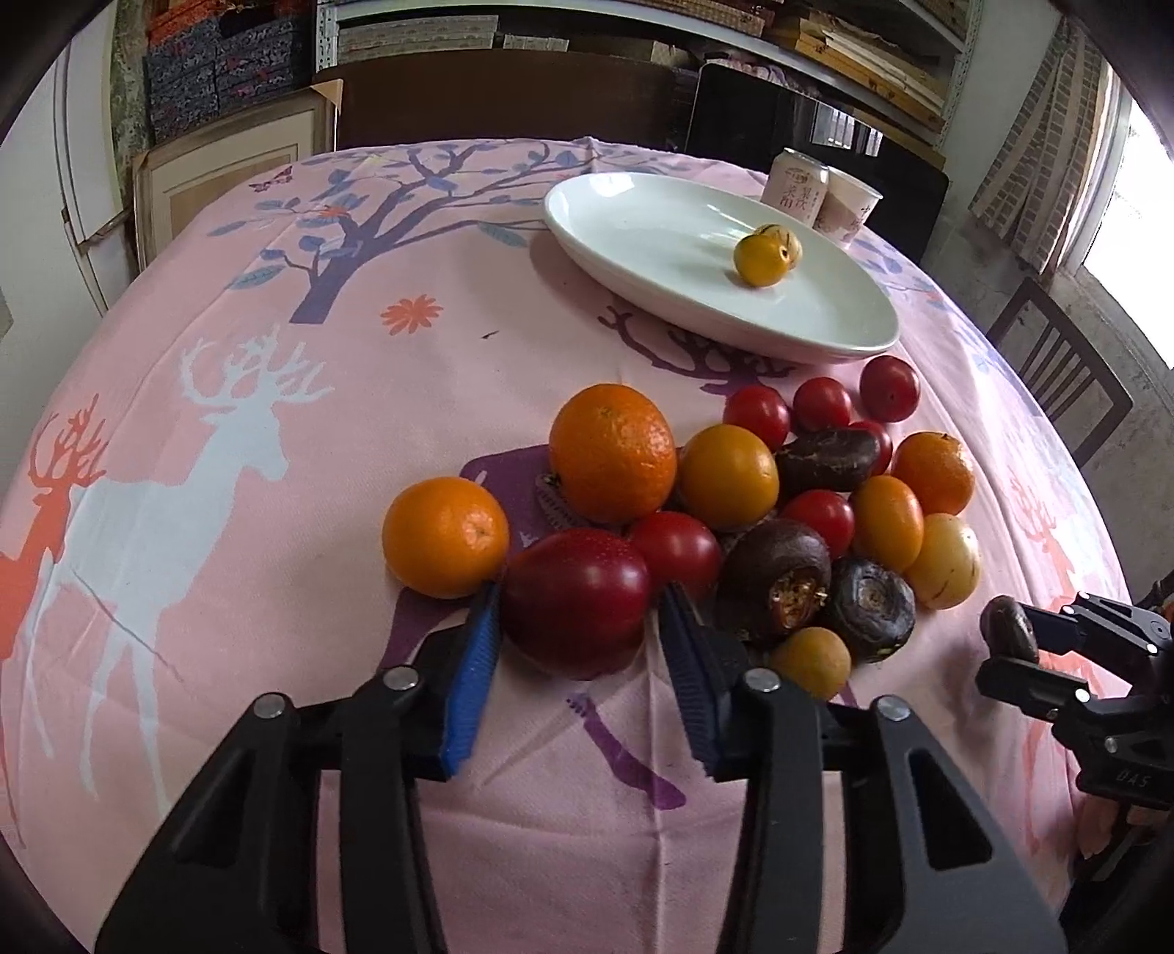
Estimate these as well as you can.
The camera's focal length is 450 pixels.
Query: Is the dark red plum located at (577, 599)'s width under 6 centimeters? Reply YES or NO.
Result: YES
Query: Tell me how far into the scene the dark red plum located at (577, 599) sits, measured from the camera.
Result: 10.4 centimeters
